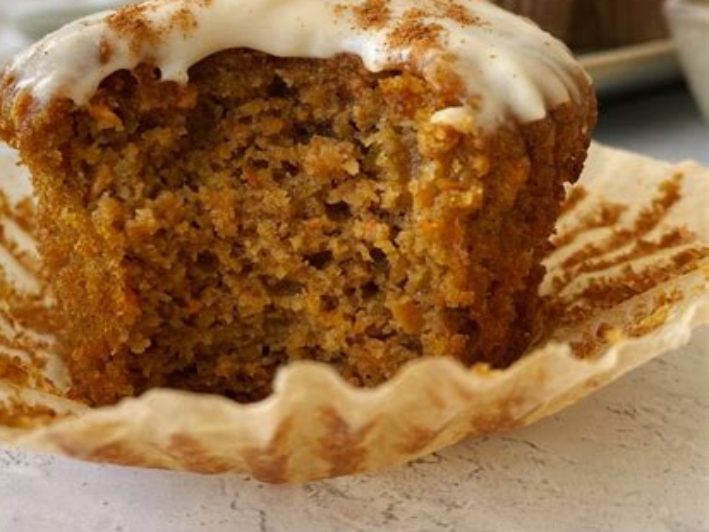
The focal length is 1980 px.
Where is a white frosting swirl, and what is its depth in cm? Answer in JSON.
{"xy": [316, 30], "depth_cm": 25.0}
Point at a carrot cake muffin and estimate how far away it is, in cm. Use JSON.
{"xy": [292, 179], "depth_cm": 25.6}
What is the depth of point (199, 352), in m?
0.265
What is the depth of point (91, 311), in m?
0.261
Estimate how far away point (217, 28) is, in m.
0.250
